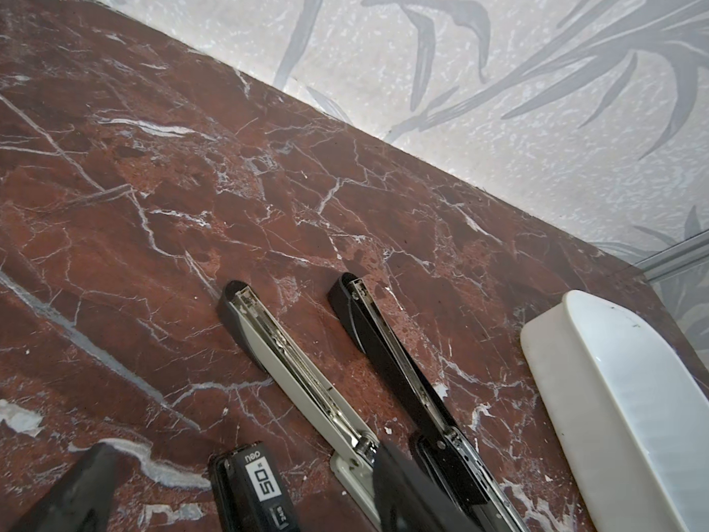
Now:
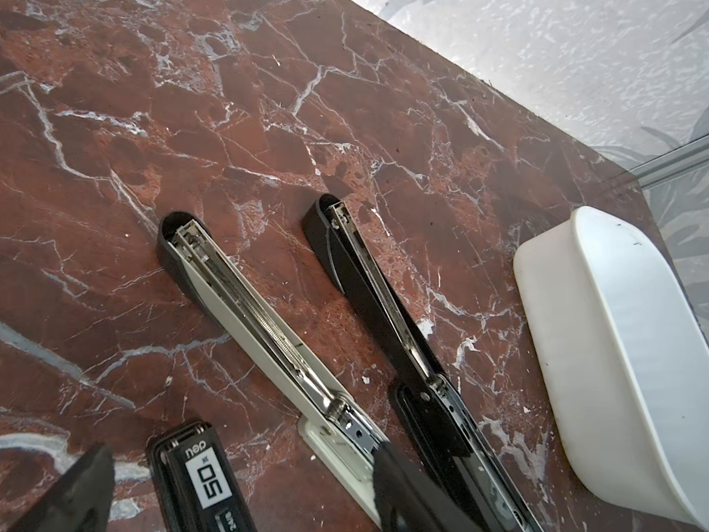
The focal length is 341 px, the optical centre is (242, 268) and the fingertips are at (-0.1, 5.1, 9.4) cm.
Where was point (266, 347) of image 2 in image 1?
[304, 387]
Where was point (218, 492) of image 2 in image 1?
[271, 490]
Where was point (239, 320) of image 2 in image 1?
[282, 364]
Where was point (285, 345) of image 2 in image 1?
[318, 389]
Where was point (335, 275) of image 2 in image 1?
[357, 337]
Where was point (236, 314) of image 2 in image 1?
[280, 359]
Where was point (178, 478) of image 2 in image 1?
[238, 478]
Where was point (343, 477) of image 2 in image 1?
[369, 510]
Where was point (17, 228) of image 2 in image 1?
[122, 288]
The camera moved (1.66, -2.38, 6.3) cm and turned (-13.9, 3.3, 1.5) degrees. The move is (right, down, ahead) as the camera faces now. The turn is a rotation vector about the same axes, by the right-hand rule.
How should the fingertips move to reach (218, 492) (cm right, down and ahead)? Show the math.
Match in image 1: (271, 490)
Lens distortion: small
With the camera's turn undone = (271, 490) rotated by (13.9, -3.3, -1.5) degrees = (253, 386)
Parallax in y = 386 - 492 = -106 px
Pixels from centre = 386 - 268 = 118 px
Depth = (focal length * move down - pixels from centre * move ahead) / parallax = (341 * (-2.38) - 118 * 6.3) / (-106) = (-811.58 - 743.4) / (-106) = -1554.98 / (-106) = 14.7 cm
Right of the camera ≈ -1.0 cm
Down from the camera ≈ 9.0 cm
Offset = (right, down, depth) - fingertips = (-1.0, 9.0, 14.7) - (-0.1, 5.1, 9.4) = (-0.9, 3.9, 5.3) cm
Between the fingers? no
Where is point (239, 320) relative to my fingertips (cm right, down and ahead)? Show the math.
Match in image 1: (282, 364)
Lens distortion: small, but non-square pixels can throw off triangulation
Depth ≈ 19.1 cm
Right of the camera ≈ -0.2 cm
Down from the camera ≈ 2.7 cm
Offset = (right, down, depth) - fingertips = (-0.2, 2.7, 19.1) - (-0.1, 5.1, 9.4) = (-0.1, -2.4, 9.7) cm
Between the fingers? no
